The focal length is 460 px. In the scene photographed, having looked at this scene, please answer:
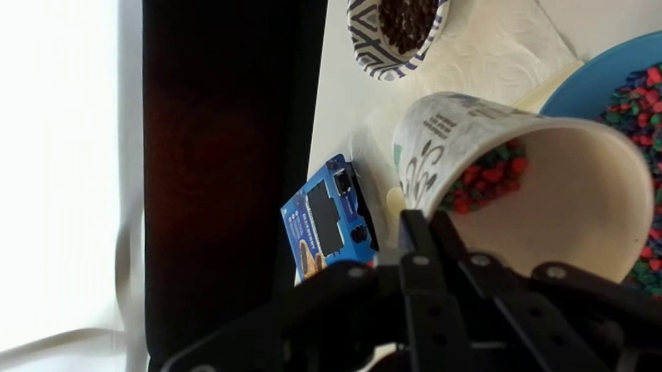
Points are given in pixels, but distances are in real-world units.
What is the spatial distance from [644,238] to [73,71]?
1.24 meters

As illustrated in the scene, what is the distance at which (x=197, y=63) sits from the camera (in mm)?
1121

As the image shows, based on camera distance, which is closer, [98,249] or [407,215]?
[407,215]

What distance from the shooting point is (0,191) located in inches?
44.54

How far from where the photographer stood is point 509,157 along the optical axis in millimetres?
243

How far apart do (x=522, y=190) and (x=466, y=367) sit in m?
0.18

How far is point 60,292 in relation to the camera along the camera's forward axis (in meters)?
1.29

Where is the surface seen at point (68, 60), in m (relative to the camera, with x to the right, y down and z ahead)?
(-0.621, -0.297, 1.109)

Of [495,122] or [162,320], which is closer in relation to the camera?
[495,122]

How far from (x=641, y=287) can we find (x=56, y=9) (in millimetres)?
1224

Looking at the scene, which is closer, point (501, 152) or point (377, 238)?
point (501, 152)

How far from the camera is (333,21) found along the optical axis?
610mm

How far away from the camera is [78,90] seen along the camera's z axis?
113.9 cm

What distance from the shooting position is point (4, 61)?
104.7cm

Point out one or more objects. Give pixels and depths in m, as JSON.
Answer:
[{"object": "tilted cup", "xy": [573, 203], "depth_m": 0.209}]

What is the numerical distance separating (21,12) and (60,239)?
1.847 feet

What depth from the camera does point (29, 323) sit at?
1.28 m

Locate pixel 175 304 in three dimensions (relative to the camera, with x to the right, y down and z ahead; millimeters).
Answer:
(-430, 329, 1277)
